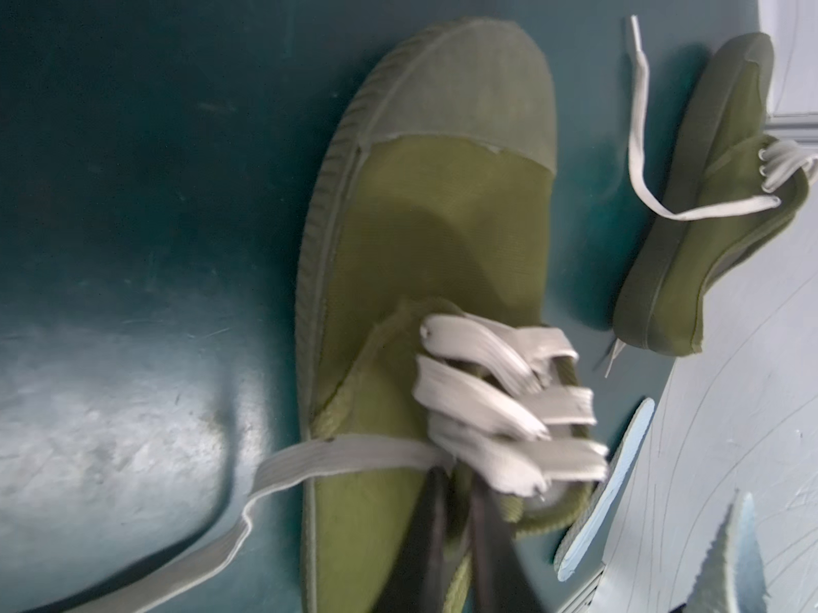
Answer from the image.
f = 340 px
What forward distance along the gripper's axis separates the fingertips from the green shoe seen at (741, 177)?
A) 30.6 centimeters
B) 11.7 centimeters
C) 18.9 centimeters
C
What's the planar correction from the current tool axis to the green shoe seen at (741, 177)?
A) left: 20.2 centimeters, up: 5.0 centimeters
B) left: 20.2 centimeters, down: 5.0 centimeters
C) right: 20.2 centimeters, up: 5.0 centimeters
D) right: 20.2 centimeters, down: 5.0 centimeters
C
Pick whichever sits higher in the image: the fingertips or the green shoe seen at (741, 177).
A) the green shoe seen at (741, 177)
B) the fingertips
A
